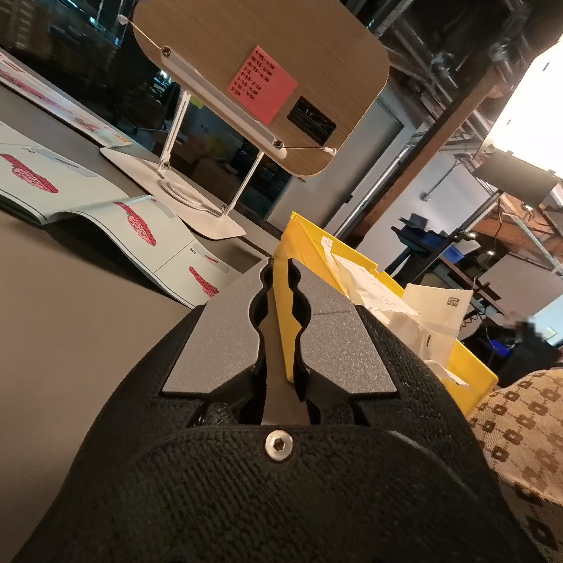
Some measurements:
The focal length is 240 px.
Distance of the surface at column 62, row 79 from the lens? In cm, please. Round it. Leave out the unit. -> 281
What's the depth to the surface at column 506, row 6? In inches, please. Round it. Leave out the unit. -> 84
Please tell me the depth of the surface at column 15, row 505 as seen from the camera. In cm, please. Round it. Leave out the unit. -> 8
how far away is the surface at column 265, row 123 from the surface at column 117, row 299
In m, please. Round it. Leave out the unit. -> 0.33
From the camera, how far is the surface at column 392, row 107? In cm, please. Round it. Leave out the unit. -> 337
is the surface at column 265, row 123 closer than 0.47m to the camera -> yes
